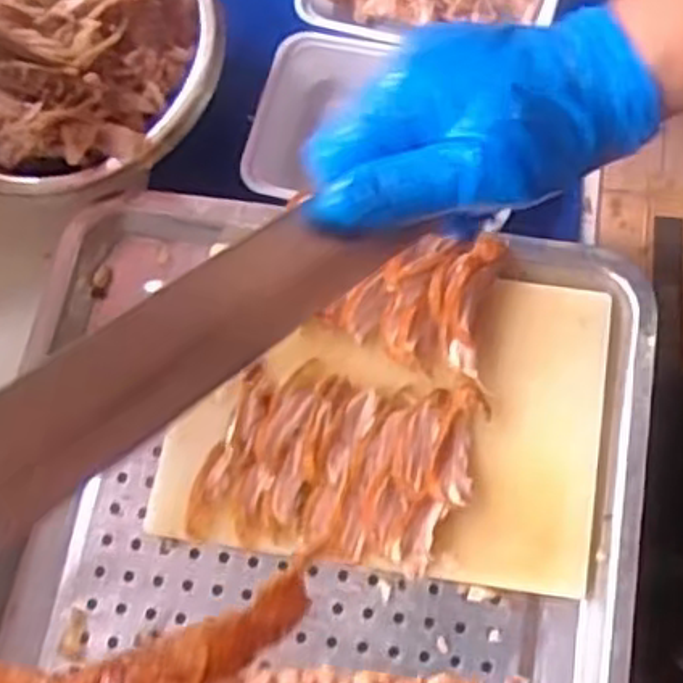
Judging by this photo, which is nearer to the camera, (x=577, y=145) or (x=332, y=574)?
(x=577, y=145)

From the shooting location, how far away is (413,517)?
19.27 inches

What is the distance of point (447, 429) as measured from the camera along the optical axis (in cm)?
49.8

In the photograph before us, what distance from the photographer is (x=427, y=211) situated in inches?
12.75

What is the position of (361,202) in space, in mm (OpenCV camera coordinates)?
(7, -48, 321)

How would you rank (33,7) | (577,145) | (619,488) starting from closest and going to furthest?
1. (577,145)
2. (619,488)
3. (33,7)

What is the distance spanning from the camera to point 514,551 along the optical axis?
48.7cm

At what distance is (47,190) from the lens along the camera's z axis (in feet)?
1.82

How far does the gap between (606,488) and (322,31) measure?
0.33 metres

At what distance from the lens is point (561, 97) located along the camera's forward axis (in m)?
0.32

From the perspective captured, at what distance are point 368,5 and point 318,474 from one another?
30.6cm

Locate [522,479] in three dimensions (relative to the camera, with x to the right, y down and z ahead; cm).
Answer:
(9.5, 7.0, 49.2)

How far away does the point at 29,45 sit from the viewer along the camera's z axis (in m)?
0.54

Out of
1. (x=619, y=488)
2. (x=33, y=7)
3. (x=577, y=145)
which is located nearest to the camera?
(x=577, y=145)

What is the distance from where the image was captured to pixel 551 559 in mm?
484

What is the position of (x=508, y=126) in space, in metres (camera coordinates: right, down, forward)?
(0.057, -0.074, 0.312)

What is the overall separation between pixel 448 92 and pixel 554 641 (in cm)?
29.9

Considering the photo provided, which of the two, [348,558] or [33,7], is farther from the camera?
[33,7]

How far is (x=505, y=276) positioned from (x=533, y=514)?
12.6 cm

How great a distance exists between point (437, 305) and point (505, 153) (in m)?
0.19

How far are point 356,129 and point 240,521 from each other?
9.78 inches

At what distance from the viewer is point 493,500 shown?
0.49 m

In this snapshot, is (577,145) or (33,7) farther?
(33,7)
